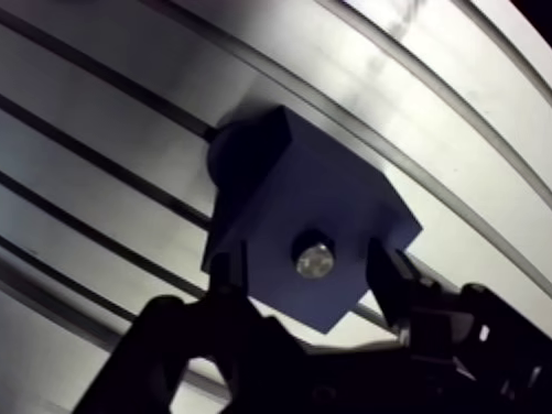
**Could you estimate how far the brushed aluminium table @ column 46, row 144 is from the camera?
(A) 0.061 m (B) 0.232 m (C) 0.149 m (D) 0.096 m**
B

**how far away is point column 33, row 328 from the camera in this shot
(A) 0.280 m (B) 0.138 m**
A

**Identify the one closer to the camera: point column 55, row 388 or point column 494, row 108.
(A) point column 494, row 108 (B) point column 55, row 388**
A

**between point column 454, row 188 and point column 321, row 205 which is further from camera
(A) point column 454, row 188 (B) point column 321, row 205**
A

